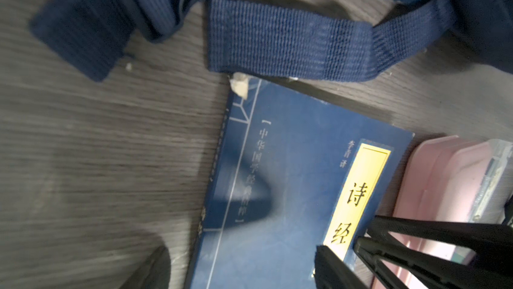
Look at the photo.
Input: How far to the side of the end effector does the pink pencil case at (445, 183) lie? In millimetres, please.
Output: Looks like 154 millimetres to the right.
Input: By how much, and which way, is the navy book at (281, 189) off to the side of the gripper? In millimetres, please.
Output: Just about 22 millimetres to the right.
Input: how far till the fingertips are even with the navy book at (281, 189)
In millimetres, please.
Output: That'd be 18 millimetres.
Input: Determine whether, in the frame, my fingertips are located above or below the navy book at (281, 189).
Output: In the frame, the fingertips are below the navy book at (281, 189).
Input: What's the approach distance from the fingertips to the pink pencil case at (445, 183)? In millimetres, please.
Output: Close to 59 millimetres.
